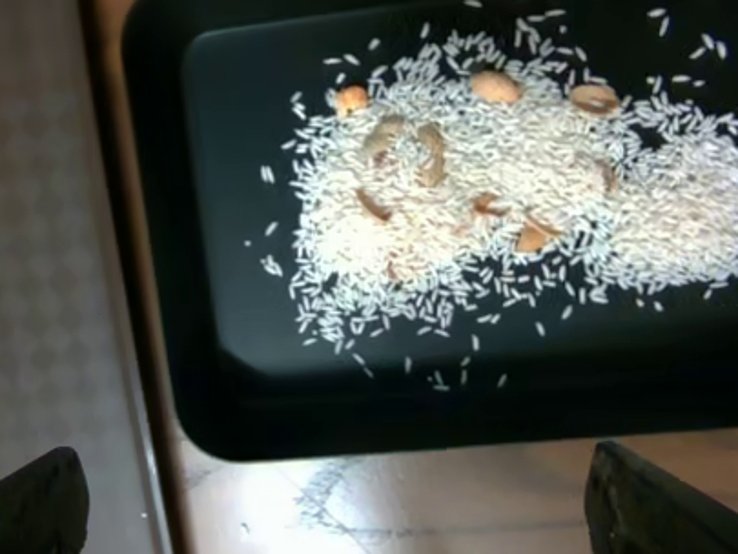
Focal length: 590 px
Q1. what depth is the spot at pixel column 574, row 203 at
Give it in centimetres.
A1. about 25.5 cm

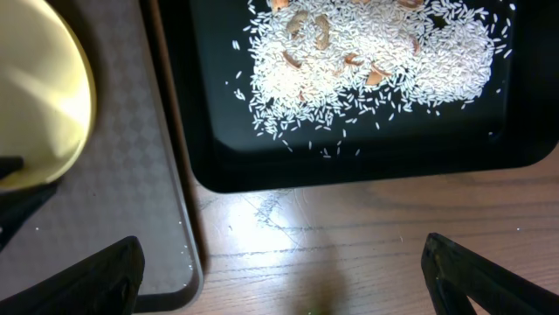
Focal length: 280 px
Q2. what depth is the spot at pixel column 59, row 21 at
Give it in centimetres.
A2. about 22.7 cm

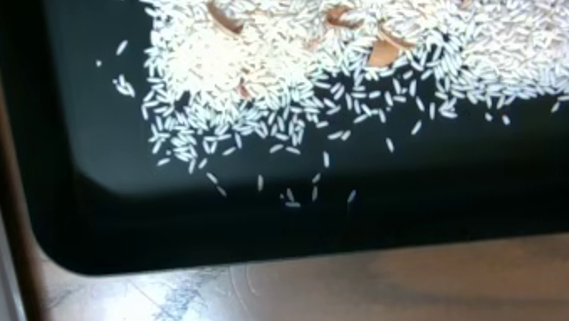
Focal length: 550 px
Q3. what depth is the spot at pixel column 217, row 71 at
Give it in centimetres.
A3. about 23.9 cm

